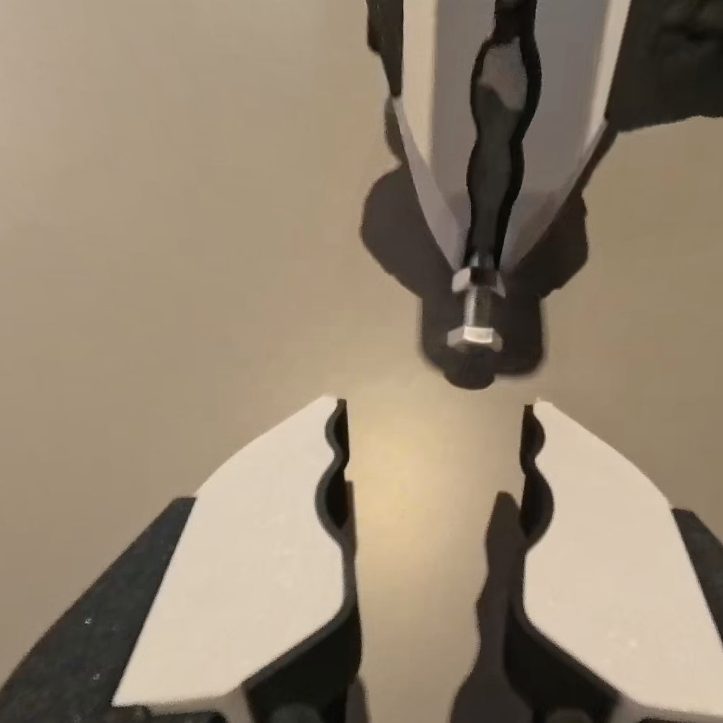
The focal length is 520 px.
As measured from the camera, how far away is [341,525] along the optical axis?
157 mm

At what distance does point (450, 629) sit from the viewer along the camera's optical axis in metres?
0.150

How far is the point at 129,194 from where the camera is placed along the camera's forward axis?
9.45 inches

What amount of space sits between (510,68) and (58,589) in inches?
10.43

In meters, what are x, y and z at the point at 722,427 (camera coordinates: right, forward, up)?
(0.137, 0.178, -0.025)

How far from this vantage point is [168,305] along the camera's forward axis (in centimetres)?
21.3

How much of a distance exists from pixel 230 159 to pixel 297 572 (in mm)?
211

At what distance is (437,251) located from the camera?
222mm

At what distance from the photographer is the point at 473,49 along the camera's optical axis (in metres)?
0.164

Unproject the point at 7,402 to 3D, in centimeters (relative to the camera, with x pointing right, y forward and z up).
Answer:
(-11.5, 19.6, -1.7)

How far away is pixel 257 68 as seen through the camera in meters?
0.277

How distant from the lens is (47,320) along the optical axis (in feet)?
0.694

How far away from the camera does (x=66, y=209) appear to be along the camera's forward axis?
0.778 feet

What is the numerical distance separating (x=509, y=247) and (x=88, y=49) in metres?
0.219

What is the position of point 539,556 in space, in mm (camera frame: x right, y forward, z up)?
(28, 74, -31)
